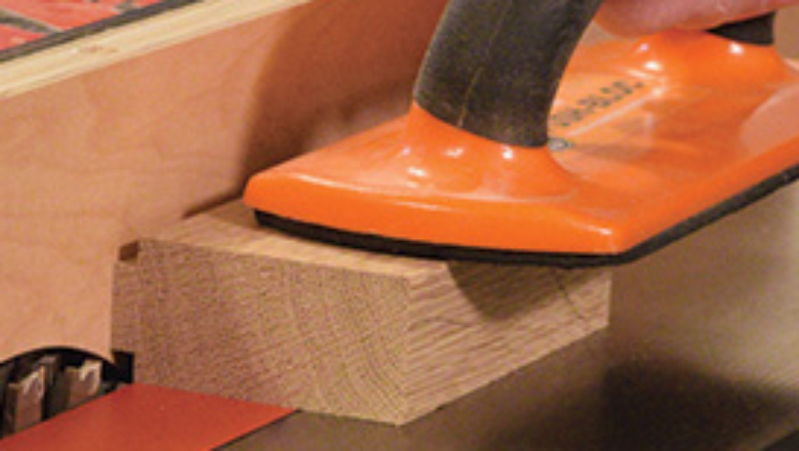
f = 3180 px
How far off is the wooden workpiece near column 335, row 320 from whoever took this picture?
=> 31.3 inches.
